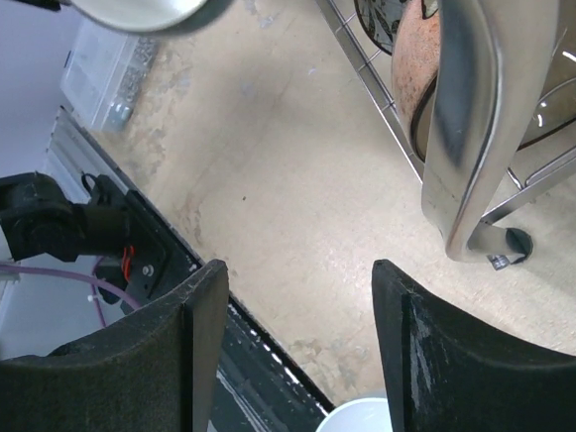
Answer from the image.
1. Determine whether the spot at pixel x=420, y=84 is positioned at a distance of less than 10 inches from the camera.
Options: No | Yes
Yes
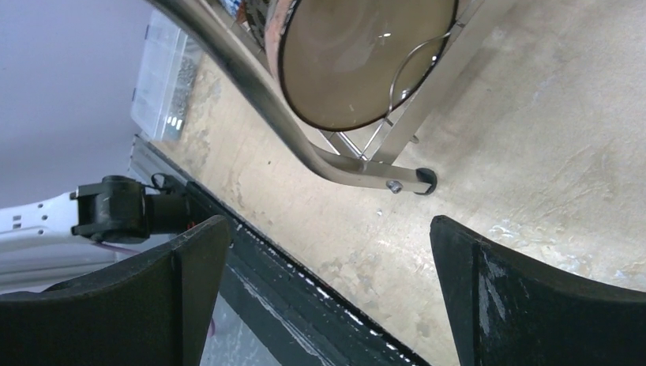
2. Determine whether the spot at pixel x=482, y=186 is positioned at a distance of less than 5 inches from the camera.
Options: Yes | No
No
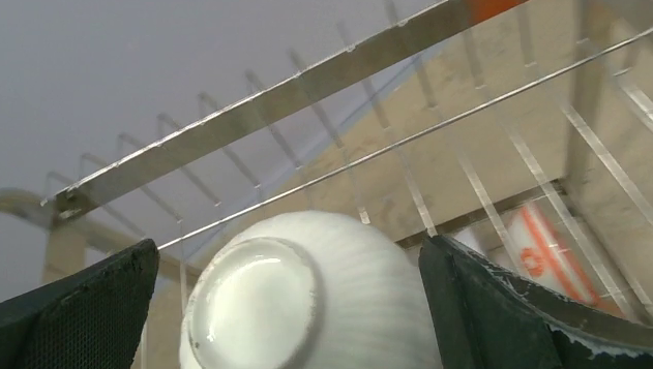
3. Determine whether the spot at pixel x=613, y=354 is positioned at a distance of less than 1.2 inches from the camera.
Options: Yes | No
No
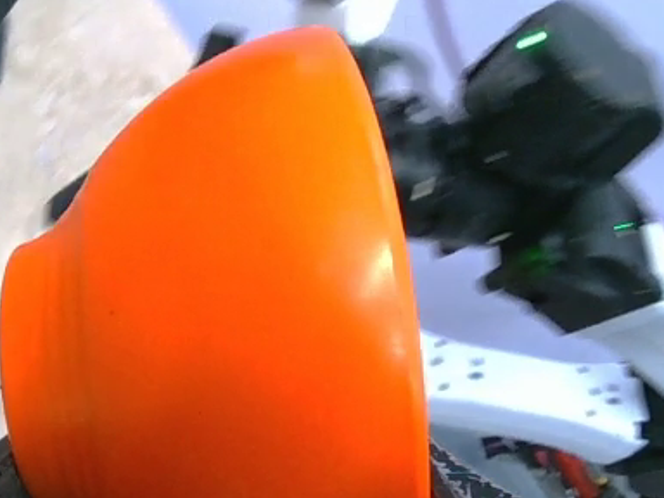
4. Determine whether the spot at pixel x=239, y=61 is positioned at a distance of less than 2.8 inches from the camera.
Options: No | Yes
No
